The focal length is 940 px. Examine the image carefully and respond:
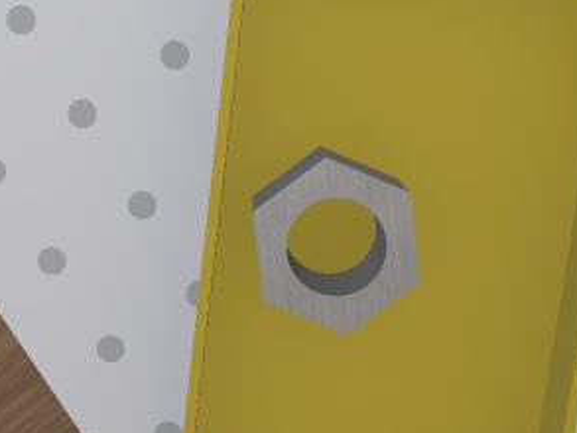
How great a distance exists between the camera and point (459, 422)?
0.861 feet

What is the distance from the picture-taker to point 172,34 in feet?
0.789

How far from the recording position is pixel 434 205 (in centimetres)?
25.0

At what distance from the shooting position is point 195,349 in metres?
0.238

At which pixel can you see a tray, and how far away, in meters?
(495, 243), 0.252 meters

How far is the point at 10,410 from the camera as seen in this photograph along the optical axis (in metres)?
0.261

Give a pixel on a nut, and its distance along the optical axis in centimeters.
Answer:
(349, 286), 23.8 centimeters
